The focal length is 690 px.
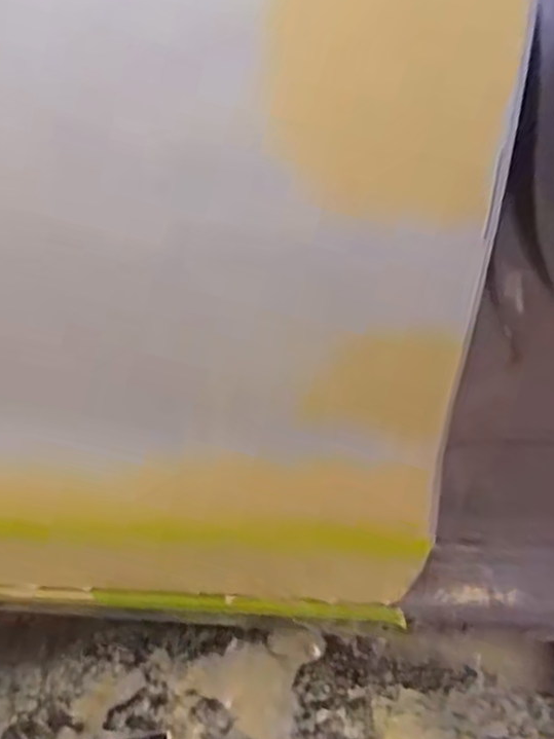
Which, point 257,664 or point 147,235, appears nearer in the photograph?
point 147,235

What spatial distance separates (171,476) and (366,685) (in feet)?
1.75

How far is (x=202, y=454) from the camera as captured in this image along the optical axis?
0.62 m

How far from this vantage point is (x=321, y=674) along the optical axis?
987 millimetres

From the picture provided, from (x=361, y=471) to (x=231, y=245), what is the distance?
21.7 centimetres

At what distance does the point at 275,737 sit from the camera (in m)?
0.92

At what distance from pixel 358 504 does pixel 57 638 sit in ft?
2.10

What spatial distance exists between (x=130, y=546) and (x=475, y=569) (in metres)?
0.30

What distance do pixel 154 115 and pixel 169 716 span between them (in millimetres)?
778

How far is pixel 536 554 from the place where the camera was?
0.66m

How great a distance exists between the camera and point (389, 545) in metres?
0.59

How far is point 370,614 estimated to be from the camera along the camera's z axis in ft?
2.01

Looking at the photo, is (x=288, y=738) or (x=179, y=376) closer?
(x=179, y=376)

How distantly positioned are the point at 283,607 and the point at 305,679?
16.93 inches

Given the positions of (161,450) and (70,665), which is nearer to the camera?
(161,450)

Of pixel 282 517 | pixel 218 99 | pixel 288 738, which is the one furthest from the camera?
pixel 288 738

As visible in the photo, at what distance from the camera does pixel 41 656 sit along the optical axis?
3.278 feet

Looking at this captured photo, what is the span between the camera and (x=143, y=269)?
1.936 feet

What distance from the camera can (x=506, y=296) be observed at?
488mm

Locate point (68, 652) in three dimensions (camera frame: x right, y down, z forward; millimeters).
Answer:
(-308, 412, 1002)

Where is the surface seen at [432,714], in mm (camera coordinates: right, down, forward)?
(194, 444, 948)

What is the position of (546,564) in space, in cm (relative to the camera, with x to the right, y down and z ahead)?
(23.5, 17.2, 65.9)

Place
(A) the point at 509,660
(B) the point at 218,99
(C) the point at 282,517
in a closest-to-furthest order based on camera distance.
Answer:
(B) the point at 218,99
(C) the point at 282,517
(A) the point at 509,660
